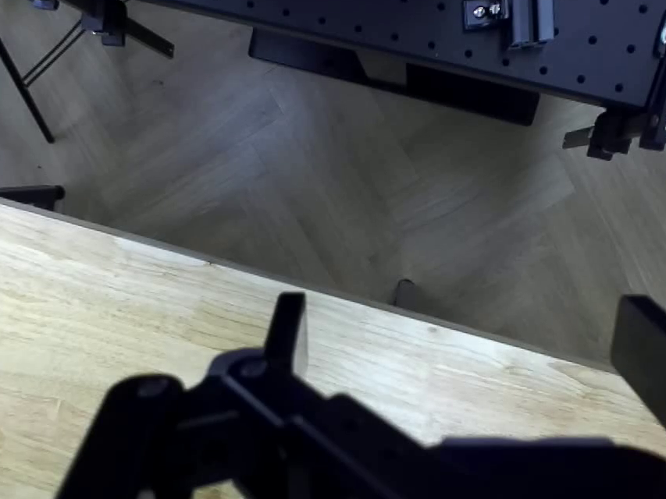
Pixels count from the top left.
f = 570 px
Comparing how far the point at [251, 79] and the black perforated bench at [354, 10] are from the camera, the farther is the point at [251, 79].
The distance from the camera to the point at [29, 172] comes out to 136 centimetres.
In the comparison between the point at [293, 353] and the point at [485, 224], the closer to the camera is the point at [293, 353].
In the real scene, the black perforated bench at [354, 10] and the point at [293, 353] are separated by 44 centimetres, point to point.
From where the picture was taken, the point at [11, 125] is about 135 centimetres away.
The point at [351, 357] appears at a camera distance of 58 centimetres.
